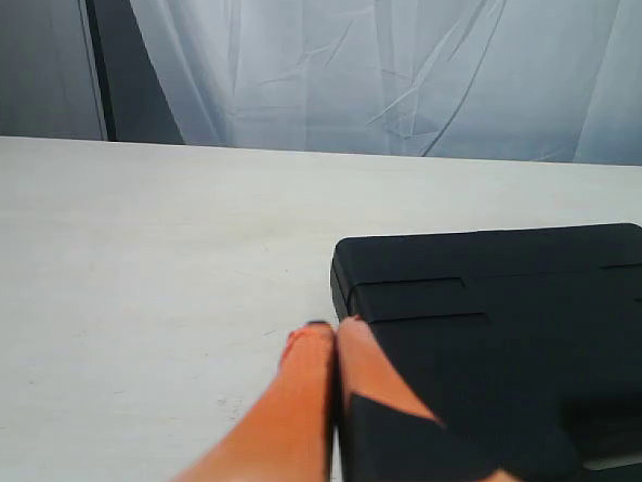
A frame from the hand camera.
**How far apart are the dark upright panel at 108,60 and pixel 553,213 in real space, point to point?
Options: 8 cm | 30 cm | 58 cm | 15 cm**
58 cm

**Camera distance of the dark upright panel at 108,60?
Options: 154 cm | 104 cm | 71 cm**
71 cm

**ok so pixel 301,121 and pixel 488,215, which one is further away from the camera in this shot
Options: pixel 488,215 | pixel 301,121**
pixel 301,121

**Pixel 337,52 and pixel 154,433: which one is nearer to the camera?
Options: pixel 154,433 | pixel 337,52**
pixel 154,433

**Which of the two, pixel 23,30 or pixel 553,213, is further from the camera?
Options: pixel 23,30 | pixel 553,213**
pixel 23,30

**Could you tell me how far apart pixel 319,477 and pixel 23,30 really are?
Options: 364 cm | 133 cm | 81 cm | 220 cm**
81 cm

**From this vantage point, how far off is pixel 319,477?
Options: 6 cm | 2 cm | 1 cm | 4 cm**
6 cm

